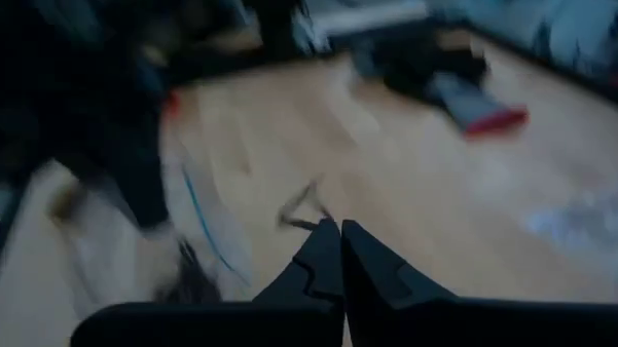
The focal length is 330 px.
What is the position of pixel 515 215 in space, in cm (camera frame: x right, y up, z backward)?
(19.7, -4.0, -31.8)

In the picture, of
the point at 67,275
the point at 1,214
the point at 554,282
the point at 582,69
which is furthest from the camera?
the point at 582,69

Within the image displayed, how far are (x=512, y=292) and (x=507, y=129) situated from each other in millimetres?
231

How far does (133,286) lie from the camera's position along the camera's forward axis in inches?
10.97

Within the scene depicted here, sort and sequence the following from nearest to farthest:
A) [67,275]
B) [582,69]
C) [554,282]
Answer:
[554,282] → [67,275] → [582,69]

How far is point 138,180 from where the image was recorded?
0.167 m

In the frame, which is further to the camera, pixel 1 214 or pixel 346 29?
pixel 346 29

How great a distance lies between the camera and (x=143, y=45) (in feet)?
0.543

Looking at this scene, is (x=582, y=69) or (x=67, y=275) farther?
(x=582, y=69)

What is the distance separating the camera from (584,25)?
8.003ft

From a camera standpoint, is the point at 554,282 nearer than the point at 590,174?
Yes

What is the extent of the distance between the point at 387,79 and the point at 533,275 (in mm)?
331

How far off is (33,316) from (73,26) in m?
0.243

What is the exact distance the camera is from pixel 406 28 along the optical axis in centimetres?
64.1

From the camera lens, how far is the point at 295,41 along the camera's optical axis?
568mm

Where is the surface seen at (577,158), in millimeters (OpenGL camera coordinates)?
(299, 17, -373)

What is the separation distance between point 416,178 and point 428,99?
15.5cm

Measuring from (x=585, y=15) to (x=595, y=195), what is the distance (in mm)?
3129

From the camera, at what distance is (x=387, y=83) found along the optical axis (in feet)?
1.646

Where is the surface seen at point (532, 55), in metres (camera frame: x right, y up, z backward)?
(0.361, 0.191, -0.543)

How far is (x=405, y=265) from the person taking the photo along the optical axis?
0.072 m

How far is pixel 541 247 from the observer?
0.289 m

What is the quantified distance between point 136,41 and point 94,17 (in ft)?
0.085
